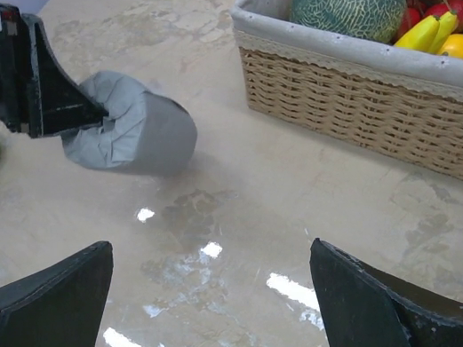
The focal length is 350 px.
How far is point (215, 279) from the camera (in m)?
0.455
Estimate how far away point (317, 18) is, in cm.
35.4
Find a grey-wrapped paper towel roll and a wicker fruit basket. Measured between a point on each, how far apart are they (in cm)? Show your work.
Grey-wrapped paper towel roll: pixel (147, 135), depth ≈ 34.1 cm
Wicker fruit basket: pixel (414, 106), depth ≈ 37.1 cm
Difference in the image plane ≈ 28.2 cm
Depth difference = 37.1 − 34.1 = 3.0 cm
Straight-line distance = √(difference in the image plane² + depth difference²) = √(28.2² + 3.0²) = 28.4 cm
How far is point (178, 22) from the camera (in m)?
0.636
